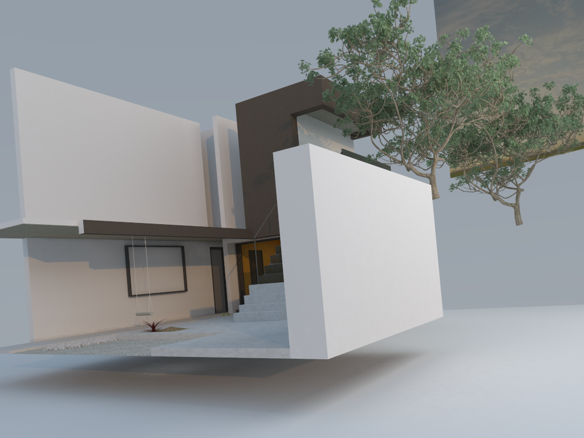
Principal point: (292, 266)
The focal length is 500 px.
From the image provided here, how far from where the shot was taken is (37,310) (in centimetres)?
1060

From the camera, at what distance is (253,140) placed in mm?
13600

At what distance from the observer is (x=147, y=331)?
1016 cm

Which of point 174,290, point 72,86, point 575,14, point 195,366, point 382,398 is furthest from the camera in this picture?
point 575,14

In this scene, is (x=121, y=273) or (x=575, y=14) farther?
(x=575, y=14)

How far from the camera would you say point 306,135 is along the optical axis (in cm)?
1355

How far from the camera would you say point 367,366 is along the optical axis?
8225 millimetres

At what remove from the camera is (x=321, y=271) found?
5482mm

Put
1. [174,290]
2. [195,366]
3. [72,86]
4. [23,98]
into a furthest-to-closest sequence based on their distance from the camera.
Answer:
1. [174,290]
2. [72,86]
3. [23,98]
4. [195,366]

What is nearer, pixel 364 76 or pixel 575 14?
pixel 364 76

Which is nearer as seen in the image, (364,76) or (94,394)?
(94,394)

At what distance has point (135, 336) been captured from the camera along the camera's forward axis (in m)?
9.60

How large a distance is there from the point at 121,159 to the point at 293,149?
8.47m

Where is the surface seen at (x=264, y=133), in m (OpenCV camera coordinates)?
(-0.74, -3.55, 13.40)

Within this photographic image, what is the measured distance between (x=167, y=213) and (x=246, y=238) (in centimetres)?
233

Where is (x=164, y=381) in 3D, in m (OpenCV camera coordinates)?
(-2.16, 1.94, 8.53)

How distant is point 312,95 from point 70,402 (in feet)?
29.4

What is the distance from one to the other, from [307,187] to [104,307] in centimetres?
813

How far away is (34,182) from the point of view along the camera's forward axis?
10.8 meters

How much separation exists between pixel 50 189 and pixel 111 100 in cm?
303

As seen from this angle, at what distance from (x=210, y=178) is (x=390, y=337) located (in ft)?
25.8

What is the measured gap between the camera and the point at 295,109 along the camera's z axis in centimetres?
1285

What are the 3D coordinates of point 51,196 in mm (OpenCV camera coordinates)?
(-5293, -1544, 11088)
